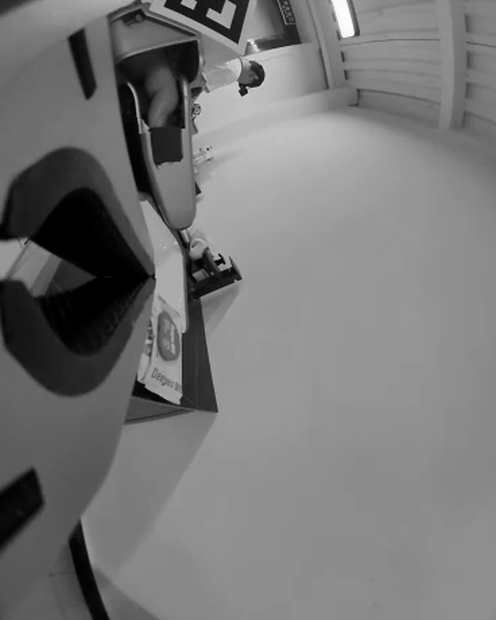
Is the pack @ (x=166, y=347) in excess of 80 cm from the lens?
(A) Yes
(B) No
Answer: (B)
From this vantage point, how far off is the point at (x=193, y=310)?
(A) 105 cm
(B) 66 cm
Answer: (B)
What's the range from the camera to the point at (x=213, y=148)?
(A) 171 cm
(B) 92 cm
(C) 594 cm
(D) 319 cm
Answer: (A)
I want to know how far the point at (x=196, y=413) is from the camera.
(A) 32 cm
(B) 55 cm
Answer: (B)
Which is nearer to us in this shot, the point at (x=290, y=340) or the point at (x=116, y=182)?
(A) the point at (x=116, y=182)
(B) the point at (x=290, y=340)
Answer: (A)
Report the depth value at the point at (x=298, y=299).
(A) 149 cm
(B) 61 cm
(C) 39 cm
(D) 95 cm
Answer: (B)
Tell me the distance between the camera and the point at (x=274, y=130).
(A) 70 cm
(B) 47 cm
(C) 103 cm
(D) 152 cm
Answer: (D)
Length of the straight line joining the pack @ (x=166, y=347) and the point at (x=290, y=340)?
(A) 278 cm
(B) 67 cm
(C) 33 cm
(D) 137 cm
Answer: (C)
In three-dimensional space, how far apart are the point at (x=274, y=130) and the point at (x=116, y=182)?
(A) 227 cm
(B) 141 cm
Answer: (A)
